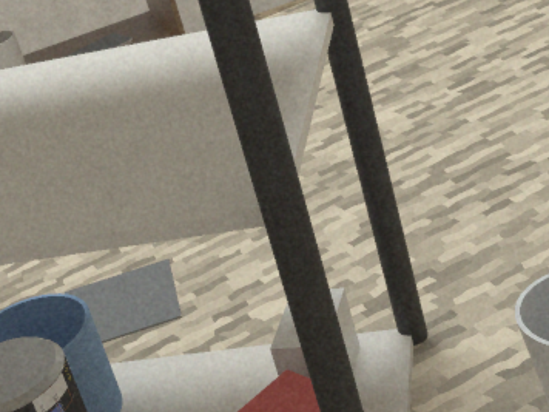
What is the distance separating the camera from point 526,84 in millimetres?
1151

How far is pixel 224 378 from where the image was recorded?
0.853 m

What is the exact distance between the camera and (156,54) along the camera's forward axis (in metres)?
0.737

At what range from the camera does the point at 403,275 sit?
818 mm

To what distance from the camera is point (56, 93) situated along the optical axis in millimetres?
723

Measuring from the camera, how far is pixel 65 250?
0.558 m

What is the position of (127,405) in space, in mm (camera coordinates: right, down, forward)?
(-104, 140, 855)

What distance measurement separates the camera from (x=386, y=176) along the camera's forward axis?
2.572 feet

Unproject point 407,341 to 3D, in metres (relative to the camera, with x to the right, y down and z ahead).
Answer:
(0.092, 0.094, 0.836)

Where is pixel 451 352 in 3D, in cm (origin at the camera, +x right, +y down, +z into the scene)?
(12.1, 10.0, 82.8)

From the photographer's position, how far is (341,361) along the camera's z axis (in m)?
0.561

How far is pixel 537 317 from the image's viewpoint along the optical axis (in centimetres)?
72.6
